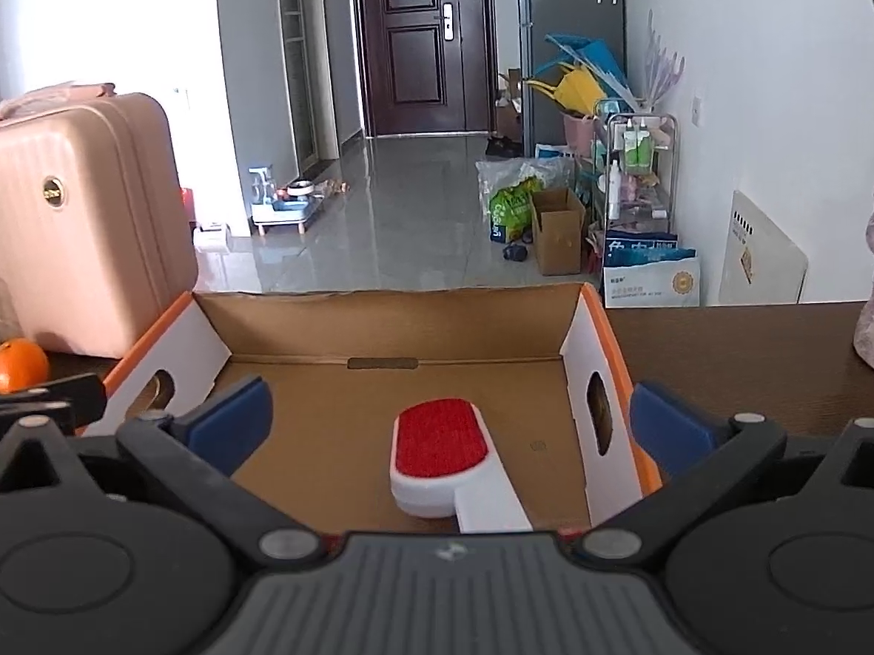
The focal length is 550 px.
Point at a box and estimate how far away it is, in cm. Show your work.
Position in the image: (560, 214)
Opposite edges: (533, 232), (582, 231)
Size in the image = sqrt((582 - 533)^2 + (232 - 231)^2) = 49 px
Physical size: about 19.4 cm
Distance from the camera = focal length * physical size / size in the image = 550 * 19.4 / 49 = 217.8 cm
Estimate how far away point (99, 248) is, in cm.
38.5
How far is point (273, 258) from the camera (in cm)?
257.6
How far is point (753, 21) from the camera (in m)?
1.085
